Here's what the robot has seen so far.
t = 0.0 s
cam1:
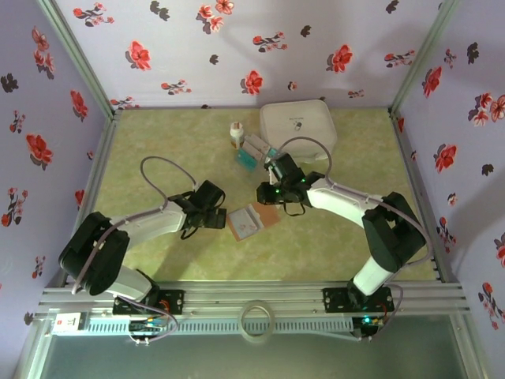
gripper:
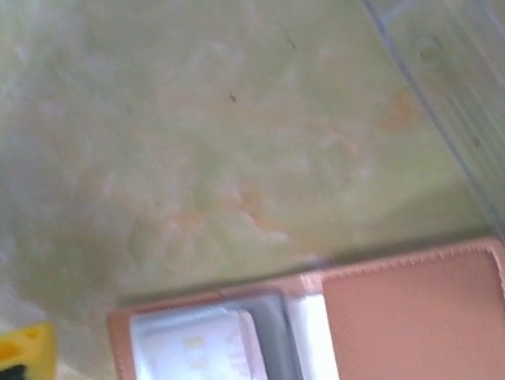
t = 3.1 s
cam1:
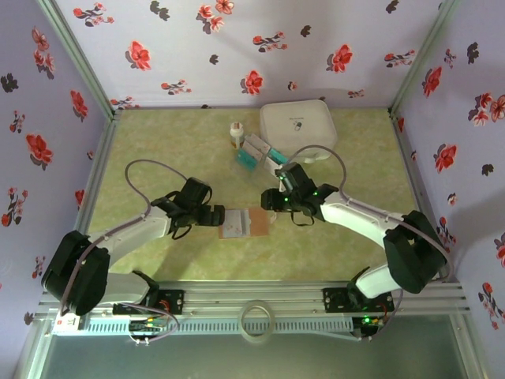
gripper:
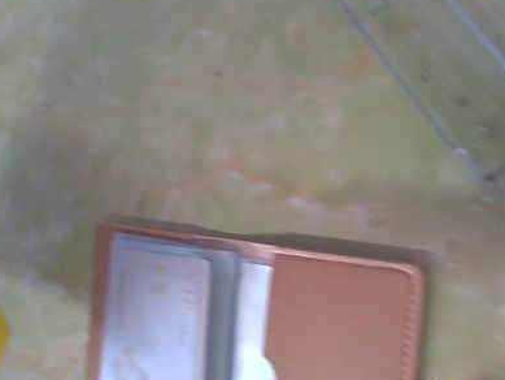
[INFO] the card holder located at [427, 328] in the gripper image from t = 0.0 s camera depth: 15.1 cm.
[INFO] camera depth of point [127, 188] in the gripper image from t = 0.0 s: 22.3 cm.
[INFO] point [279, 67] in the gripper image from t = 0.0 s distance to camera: 18.5 cm.
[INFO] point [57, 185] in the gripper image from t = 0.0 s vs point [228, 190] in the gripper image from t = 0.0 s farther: Point [57, 185] in the gripper image from t = 0.0 s.
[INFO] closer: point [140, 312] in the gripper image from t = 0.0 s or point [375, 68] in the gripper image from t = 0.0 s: Point [375, 68] in the gripper image from t = 0.0 s.
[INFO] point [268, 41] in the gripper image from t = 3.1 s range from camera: 21.3 cm.
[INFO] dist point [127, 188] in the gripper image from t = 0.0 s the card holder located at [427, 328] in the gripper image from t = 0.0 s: 13.6 cm.
